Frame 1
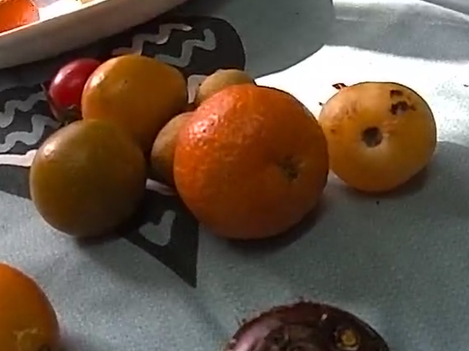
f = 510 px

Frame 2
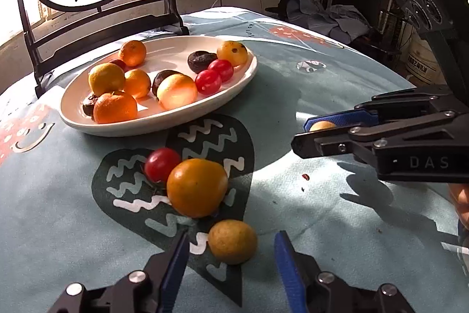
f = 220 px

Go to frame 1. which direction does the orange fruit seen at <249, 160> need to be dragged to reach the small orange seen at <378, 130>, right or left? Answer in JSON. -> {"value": "right"}
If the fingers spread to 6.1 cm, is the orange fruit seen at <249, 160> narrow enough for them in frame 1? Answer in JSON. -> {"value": true}
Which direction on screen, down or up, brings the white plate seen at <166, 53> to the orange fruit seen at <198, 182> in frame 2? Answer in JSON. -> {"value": "down"}
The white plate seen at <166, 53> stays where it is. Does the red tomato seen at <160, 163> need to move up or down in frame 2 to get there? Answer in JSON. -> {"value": "up"}
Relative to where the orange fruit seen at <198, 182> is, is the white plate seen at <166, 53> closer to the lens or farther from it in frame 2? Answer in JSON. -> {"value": "farther"}
